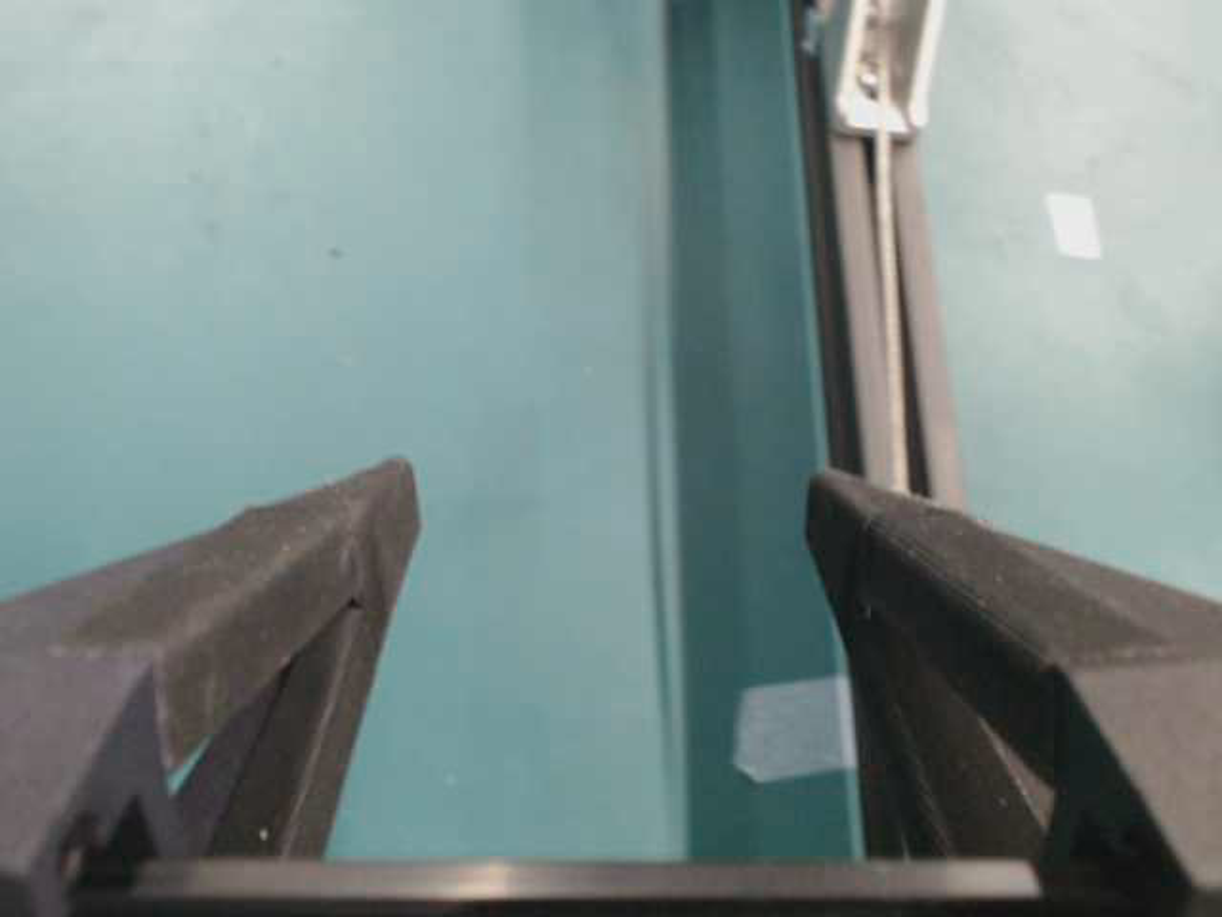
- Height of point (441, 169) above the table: 0.0cm
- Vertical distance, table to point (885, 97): 3.9cm
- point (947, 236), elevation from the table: 0.0cm
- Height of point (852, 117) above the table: 3.9cm
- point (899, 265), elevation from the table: 3.5cm
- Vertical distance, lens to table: 22.7cm
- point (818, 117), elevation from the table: 2.9cm
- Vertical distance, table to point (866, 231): 3.5cm
